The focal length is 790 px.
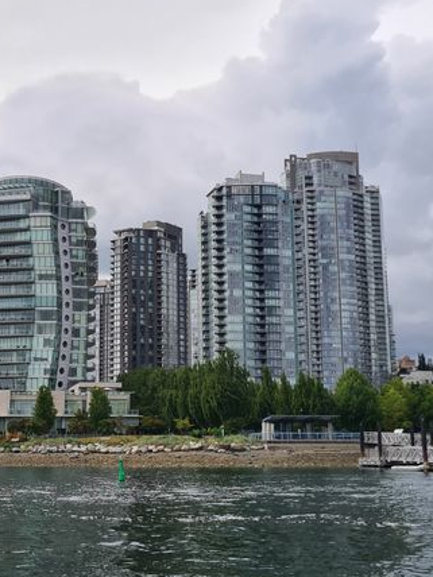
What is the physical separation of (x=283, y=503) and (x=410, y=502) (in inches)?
446

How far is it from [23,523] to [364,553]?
73.6 feet

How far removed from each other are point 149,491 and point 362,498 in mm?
20527

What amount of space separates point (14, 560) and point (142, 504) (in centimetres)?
2776

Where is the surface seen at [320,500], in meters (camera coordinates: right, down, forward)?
(8.37, 17.50, 65.46)

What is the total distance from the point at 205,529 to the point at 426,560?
14.0m

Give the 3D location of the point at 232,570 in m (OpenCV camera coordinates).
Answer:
(0.60, 11.30, 31.54)

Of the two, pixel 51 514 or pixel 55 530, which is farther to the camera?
pixel 51 514

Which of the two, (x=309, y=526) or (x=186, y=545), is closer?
(x=186, y=545)

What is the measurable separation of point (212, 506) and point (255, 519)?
995 centimetres

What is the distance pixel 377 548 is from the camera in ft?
128

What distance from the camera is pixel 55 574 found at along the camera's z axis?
101ft

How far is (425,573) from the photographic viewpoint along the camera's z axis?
31.9 metres

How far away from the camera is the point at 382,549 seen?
38.5m

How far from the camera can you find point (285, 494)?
73.0 meters

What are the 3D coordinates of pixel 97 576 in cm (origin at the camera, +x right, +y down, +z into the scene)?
(-467, 1135, 3063)

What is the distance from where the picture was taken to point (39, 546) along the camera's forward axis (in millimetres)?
38691

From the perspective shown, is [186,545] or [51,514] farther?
[51,514]

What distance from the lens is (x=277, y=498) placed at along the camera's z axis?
6787cm

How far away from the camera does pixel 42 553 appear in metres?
36.5

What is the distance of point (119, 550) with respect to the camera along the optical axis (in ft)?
123
